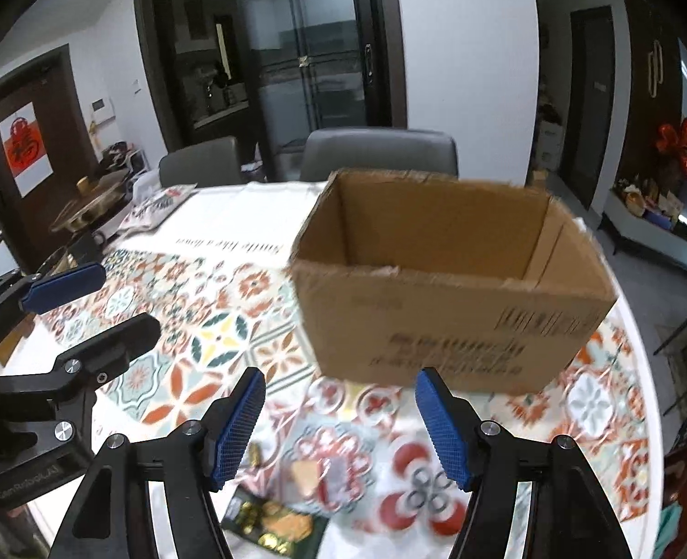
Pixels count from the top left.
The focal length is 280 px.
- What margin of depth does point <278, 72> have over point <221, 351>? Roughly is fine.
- 35 inches
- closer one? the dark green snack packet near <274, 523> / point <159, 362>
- The dark green snack packet near <274, 523>
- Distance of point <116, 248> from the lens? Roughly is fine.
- 23 inches
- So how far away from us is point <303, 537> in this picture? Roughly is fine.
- 6 inches
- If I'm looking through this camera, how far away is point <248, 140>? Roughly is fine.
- 91 inches
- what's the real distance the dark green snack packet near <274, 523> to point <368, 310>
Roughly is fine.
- 8 inches
